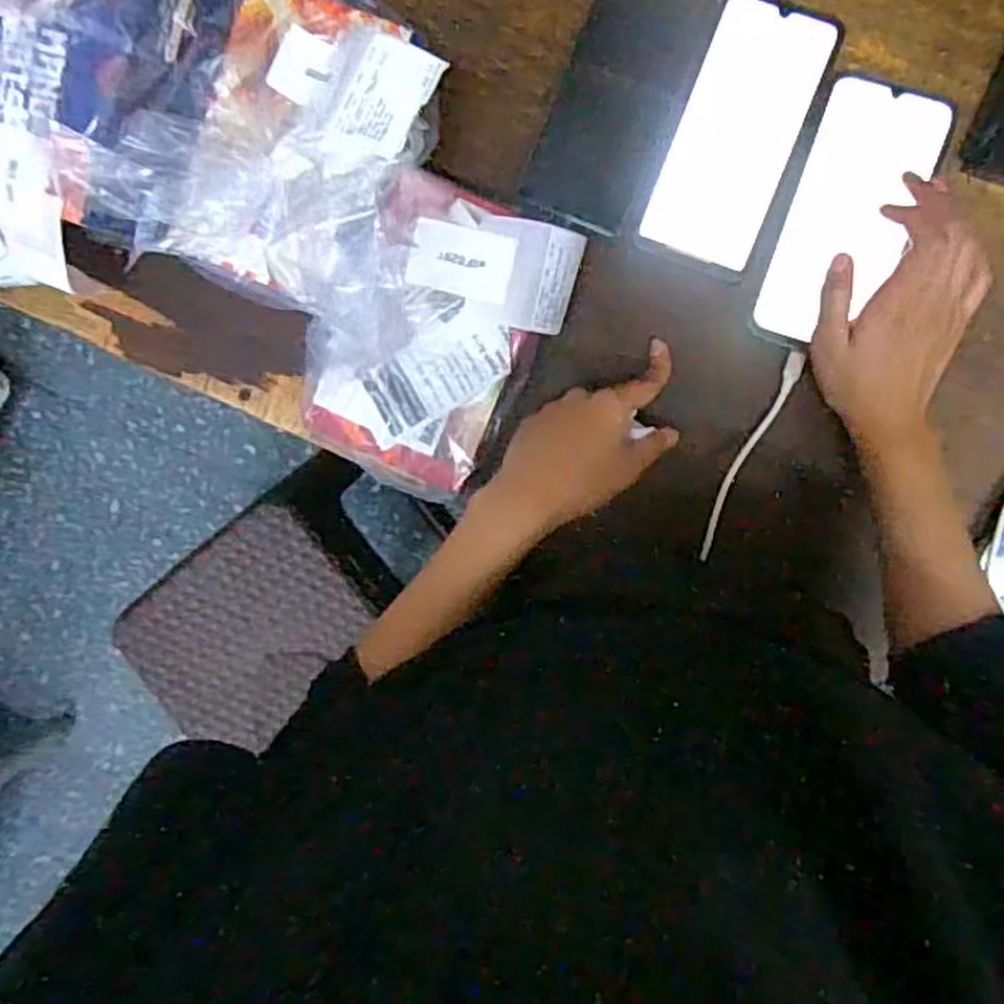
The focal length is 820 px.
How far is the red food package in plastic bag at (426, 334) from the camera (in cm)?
50.0
